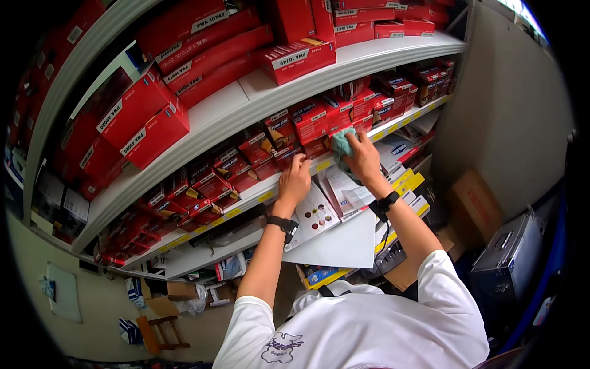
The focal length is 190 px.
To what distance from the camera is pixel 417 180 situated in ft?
2.618

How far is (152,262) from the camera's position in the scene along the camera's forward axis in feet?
2.514

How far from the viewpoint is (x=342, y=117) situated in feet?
1.592

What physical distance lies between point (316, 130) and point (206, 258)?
2.678 feet

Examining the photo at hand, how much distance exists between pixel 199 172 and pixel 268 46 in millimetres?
347

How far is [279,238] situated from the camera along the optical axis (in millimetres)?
449

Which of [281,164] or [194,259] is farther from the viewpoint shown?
[194,259]

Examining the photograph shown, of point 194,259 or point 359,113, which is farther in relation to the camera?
point 194,259

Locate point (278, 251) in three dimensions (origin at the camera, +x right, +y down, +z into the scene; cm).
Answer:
(-3.3, 18.0, 43.5)

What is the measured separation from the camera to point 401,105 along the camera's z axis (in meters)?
0.548

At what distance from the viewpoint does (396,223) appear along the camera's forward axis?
1.283ft

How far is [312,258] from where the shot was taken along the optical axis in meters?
0.821

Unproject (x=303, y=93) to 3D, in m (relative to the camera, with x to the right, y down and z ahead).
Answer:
(0.023, -0.170, 0.355)

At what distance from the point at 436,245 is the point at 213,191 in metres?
0.570

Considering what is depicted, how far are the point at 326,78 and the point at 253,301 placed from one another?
475 mm

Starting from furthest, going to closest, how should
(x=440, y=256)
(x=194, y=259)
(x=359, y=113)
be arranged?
(x=194, y=259), (x=359, y=113), (x=440, y=256)

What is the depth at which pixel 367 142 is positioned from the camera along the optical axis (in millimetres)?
471

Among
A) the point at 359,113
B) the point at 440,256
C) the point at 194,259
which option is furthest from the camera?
the point at 194,259

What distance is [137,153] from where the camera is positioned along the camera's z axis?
27.6 centimetres

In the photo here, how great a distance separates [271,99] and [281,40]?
14.3cm

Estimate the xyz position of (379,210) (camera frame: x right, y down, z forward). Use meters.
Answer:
(0.229, 0.086, 0.449)

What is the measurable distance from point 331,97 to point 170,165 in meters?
0.434

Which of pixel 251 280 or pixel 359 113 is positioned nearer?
pixel 251 280
